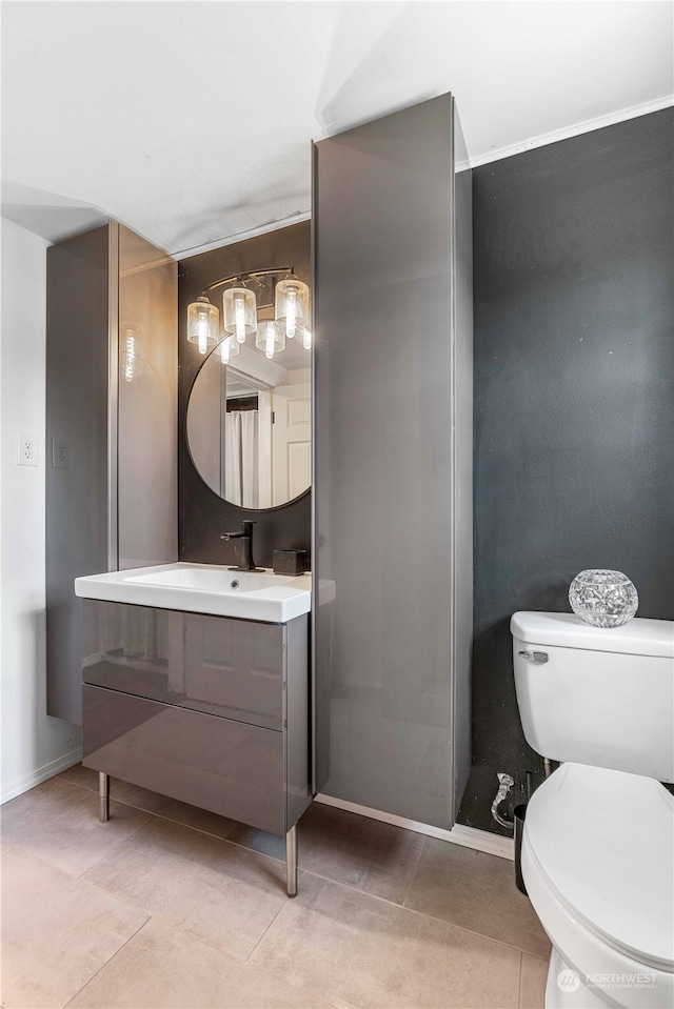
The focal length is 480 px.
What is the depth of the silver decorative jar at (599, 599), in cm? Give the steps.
Opposite edges: (568, 598), (638, 598)
True size ≈ 18.7 cm
Apparent size = 638 − 568 = 70 px
Distance = focal length × true size / apparent size = 480 × 18.7 / 70 = 128.2 cm
